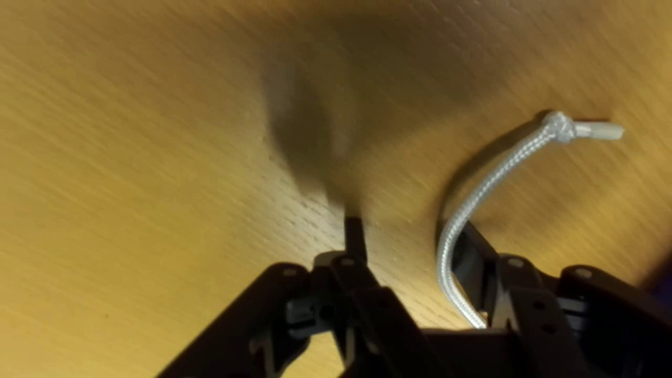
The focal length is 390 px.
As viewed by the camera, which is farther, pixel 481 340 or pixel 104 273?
pixel 104 273

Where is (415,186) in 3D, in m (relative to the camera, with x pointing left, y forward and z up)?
(-0.032, 0.162, 0.002)

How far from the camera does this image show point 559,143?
151 millimetres

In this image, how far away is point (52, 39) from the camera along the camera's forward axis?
0.14 meters

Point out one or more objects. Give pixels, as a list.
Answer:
- pale braided rope (444, 259)

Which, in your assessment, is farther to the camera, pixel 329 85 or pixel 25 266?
pixel 25 266

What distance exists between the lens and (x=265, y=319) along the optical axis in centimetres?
9.7

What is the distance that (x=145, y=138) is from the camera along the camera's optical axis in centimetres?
15.4

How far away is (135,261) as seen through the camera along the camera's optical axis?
18.3 cm

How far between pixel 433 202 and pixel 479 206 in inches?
0.79

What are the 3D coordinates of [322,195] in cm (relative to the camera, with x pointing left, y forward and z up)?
(0.6, 16.4, -0.2)

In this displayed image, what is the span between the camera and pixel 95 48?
0.14 metres

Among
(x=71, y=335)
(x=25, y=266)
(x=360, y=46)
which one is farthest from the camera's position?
(x=71, y=335)

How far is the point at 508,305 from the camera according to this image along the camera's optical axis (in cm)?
9.8

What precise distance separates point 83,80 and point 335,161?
9.9 centimetres

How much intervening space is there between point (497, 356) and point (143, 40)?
148 mm

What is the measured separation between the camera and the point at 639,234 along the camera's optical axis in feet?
0.56

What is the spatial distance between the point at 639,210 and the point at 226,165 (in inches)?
6.93
